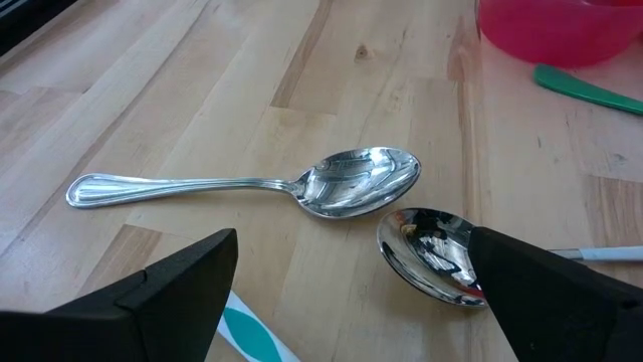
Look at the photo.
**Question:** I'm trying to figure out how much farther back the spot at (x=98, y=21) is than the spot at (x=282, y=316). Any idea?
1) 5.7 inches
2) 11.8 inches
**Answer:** 1)

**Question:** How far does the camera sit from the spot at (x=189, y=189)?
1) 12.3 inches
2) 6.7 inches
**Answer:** 2)

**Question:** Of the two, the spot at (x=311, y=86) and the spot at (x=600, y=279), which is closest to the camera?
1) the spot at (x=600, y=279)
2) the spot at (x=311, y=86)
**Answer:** 1)

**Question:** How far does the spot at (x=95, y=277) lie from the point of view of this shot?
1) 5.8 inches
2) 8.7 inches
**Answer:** 1)

